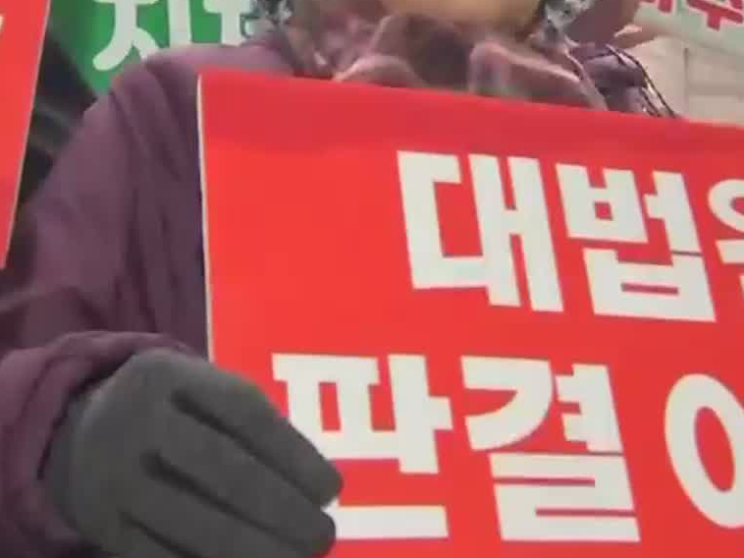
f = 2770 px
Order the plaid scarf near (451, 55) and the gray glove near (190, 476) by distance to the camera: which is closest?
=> Of the two, the plaid scarf near (451, 55) and the gray glove near (190, 476), the one nearest the camera is the gray glove.
